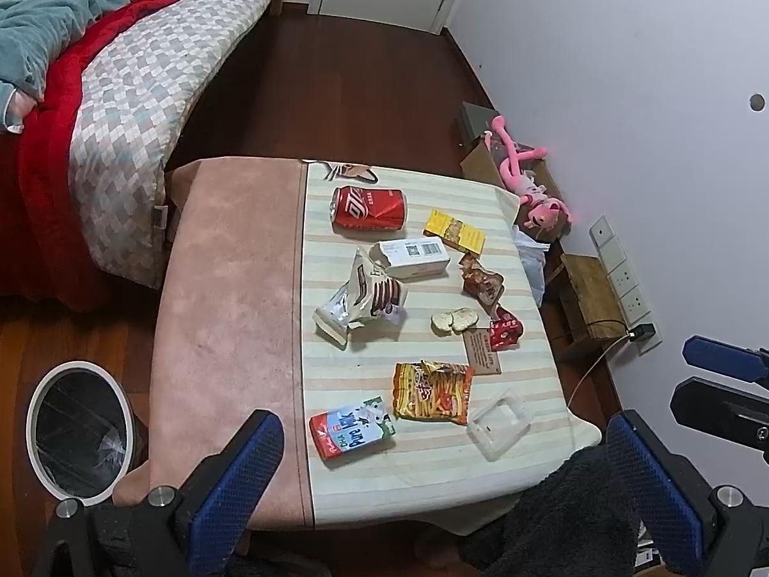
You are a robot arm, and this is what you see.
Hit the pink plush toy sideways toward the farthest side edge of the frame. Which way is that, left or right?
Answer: left
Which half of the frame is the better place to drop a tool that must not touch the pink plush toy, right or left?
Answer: left
